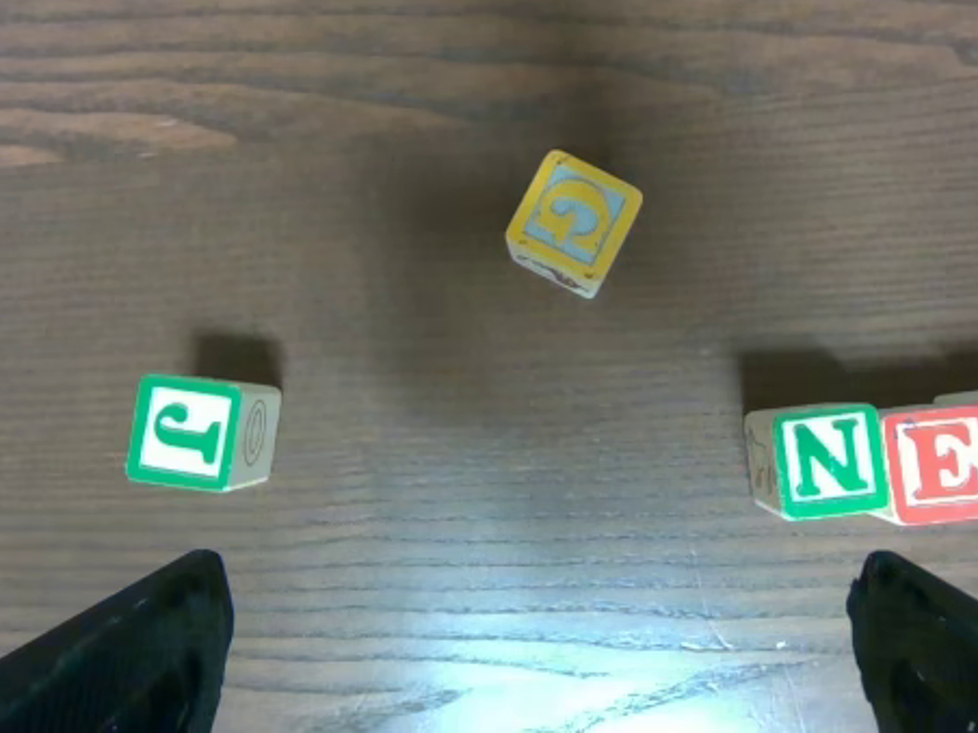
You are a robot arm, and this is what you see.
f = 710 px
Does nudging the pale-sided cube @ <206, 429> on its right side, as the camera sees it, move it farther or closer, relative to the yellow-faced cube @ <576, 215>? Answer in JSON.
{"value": "farther"}
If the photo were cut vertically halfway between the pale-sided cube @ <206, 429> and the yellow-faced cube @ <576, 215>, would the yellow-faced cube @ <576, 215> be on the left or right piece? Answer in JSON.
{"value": "right"}
